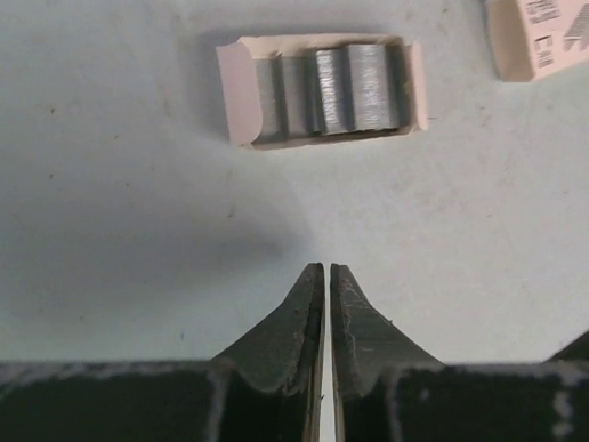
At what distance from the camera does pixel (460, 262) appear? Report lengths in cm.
18.1 centimetres

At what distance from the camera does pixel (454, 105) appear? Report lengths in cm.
17.6 centimetres

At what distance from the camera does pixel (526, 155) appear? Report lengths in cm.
18.8 centimetres

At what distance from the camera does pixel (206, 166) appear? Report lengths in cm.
15.2 centimetres

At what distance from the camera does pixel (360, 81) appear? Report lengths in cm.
15.2 centimetres

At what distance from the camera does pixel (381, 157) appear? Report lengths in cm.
16.9 centimetres

